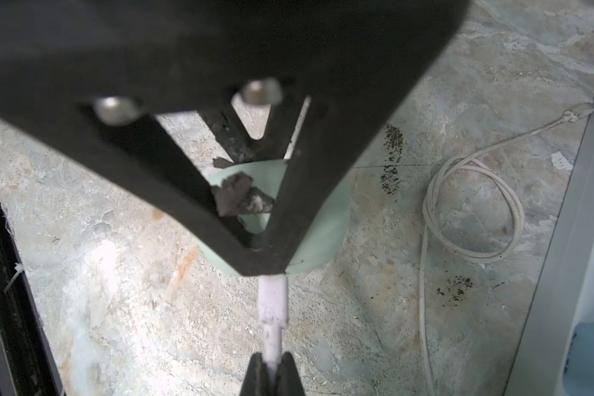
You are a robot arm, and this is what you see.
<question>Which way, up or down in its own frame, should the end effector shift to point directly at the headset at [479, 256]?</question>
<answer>It's down.</answer>
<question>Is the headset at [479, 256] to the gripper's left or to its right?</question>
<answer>Looks like right.</answer>
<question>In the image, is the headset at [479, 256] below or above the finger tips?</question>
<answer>The headset at [479, 256] appears above the finger tips in the image.</answer>
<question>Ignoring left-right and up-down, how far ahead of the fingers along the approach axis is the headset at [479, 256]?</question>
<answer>Approx. 10cm.</answer>
